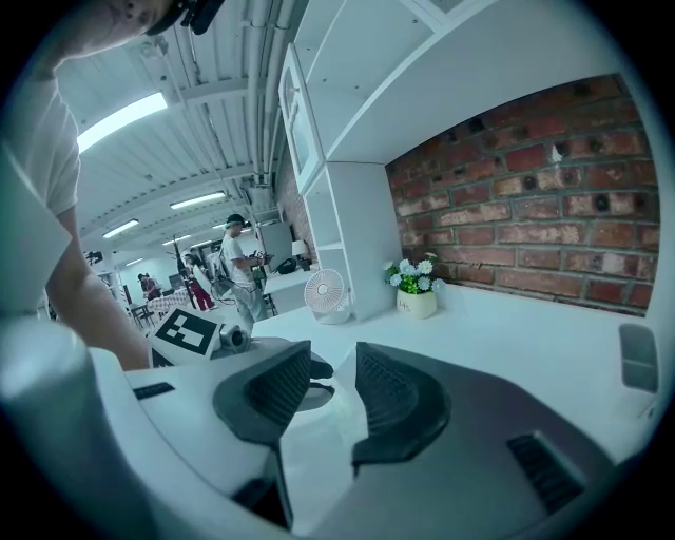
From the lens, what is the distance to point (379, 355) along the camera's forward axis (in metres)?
0.081

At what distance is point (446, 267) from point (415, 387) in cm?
55.6

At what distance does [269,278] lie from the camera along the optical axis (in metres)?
1.888

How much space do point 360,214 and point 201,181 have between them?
3609 mm

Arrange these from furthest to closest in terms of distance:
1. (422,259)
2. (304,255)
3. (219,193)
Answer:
(219,193) > (304,255) > (422,259)

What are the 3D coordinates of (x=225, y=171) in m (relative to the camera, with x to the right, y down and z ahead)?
(-2.149, -1.856, 2.483)

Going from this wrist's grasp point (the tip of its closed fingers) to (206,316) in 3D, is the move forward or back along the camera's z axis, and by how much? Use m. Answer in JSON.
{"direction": "forward", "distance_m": 0.046}

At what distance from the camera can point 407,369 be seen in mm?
64

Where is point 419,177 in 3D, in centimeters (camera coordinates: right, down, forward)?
(29.1, -30.6, 47.2)

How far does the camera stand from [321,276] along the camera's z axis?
550 mm

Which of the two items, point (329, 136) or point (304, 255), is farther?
point (304, 255)

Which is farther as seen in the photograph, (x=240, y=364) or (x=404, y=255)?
(x=404, y=255)

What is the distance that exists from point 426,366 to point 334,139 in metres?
0.564

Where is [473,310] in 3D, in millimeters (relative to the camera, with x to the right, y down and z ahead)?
(382, 123, 352)

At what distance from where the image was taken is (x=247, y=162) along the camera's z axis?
2.617 metres

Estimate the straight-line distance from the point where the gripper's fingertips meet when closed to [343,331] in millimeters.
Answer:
400

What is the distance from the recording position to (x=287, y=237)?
2679 millimetres

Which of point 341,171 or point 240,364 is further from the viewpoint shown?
point 341,171

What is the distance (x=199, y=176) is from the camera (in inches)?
91.70

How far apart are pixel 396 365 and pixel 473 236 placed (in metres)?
0.499

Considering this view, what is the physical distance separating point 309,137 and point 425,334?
0.660 meters

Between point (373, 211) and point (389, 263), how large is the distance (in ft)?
0.569

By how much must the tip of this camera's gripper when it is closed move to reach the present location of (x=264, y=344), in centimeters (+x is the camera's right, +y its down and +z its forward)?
(-8.5, 4.9, 7.9)

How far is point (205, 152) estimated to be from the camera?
1.796m

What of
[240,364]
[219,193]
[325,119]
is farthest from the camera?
[219,193]

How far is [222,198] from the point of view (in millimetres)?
3179

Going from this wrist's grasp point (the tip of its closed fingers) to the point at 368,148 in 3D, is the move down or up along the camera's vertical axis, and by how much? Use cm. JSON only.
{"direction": "up", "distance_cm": 37.7}
